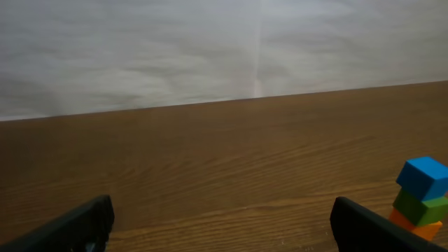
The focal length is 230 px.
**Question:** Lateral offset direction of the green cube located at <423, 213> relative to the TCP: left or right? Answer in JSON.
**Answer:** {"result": "right"}

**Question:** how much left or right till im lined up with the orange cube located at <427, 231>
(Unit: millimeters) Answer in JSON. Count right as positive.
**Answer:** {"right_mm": 197}

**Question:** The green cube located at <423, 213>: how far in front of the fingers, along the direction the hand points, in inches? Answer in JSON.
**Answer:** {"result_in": 3.6}

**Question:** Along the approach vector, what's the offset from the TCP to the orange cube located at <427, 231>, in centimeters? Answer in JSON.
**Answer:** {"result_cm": 9.3}

